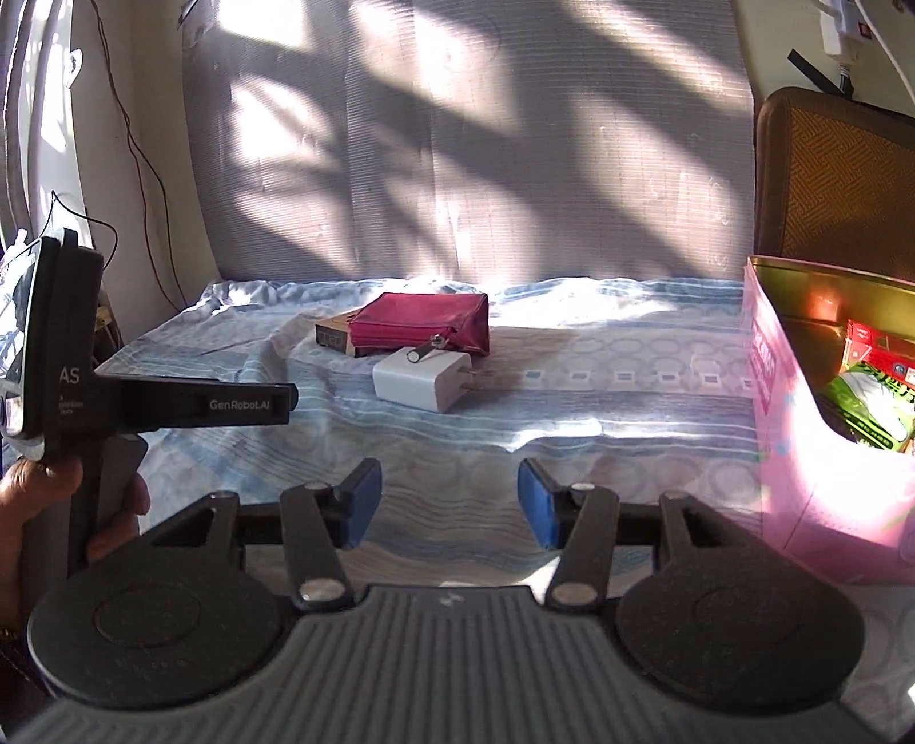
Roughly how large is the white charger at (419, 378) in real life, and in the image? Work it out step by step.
Real span ≈ 6.5 cm
Edges: (372, 373), (466, 384)
Span in pixels = sqrt((466 - 372)^2 + (384 - 373)^2) = 95 px
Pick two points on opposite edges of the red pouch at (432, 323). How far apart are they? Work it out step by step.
Real span ≈ 11.0 cm
Edges: (350, 322), (488, 324)
Span in pixels = sqrt((488 - 350)^2 + (324 - 322)^2) = 138 px
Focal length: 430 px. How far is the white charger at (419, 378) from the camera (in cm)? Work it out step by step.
Distance from the camera = focal length * real span / span in pixels = 430 * 6.5 / 95 = 29.4 cm
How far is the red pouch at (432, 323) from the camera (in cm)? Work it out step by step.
Distance from the camera = focal length * real span / span in pixels = 430 * 11.0 / 138 = 34.3 cm
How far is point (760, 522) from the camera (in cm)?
15.4
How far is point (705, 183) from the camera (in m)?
0.354
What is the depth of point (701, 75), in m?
0.298
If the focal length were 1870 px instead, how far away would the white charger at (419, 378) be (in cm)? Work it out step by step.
Distance from the camera = focal length * real span / span in pixels = 1870 * 6.5 / 95 = 127.9 cm
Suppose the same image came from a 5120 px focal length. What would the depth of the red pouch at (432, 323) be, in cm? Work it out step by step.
Distance from the camera = focal length * real span / span in pixels = 5120 * 11.0 / 138 = 408.1 cm
